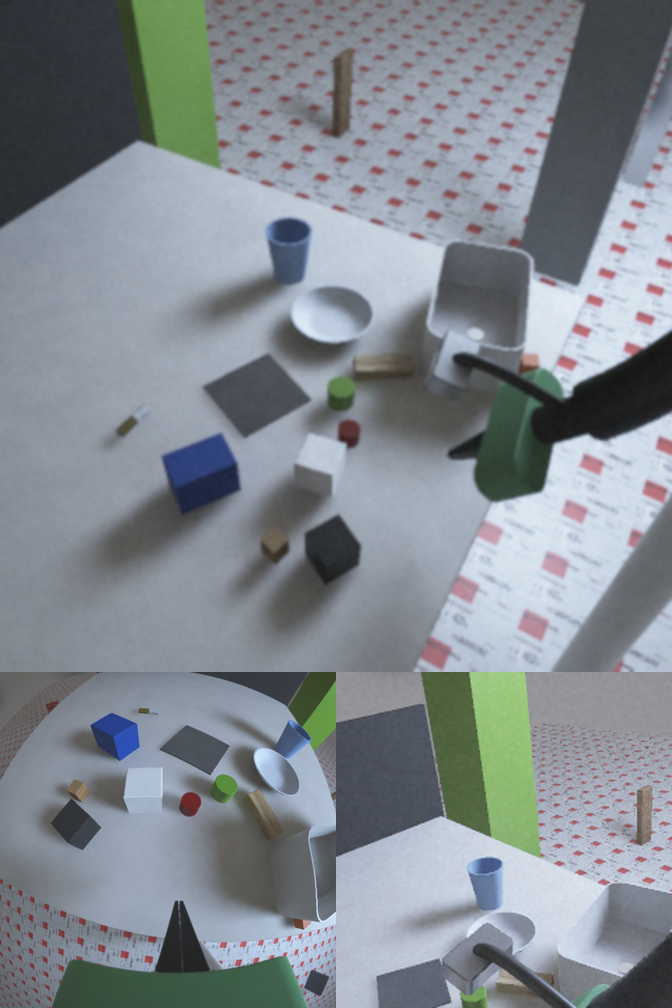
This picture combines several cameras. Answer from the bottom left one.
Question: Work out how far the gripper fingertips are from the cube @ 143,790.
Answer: Approx. 5.5 in

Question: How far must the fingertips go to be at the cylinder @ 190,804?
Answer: Approx. 5.3 in

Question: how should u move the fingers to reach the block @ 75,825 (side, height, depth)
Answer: 5.1 in left, 2.4 in up, 2.4 in forward

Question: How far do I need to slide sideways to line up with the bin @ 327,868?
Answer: 13.7 in right

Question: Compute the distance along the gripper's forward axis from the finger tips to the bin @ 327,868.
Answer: Approx. 3.3 in

